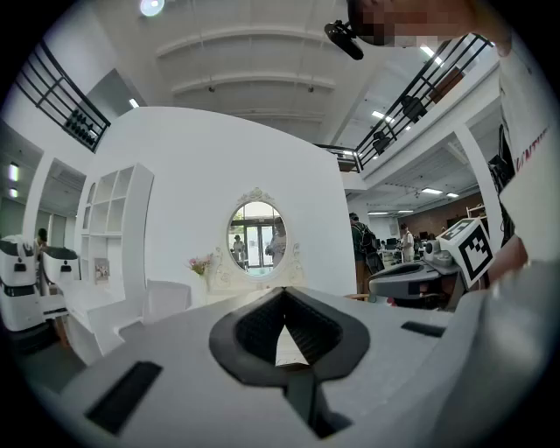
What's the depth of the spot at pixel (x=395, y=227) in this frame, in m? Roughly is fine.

Roughly 5.09 metres from the viewpoint.

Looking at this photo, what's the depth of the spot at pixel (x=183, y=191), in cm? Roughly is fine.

The depth is 101 centimetres.

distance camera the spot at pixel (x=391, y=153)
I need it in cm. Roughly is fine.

216 centimetres or so.

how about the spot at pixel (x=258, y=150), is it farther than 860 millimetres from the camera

Yep

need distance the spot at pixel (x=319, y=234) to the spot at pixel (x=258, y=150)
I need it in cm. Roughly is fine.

Just about 95 centimetres.

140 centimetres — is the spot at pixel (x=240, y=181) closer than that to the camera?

Yep

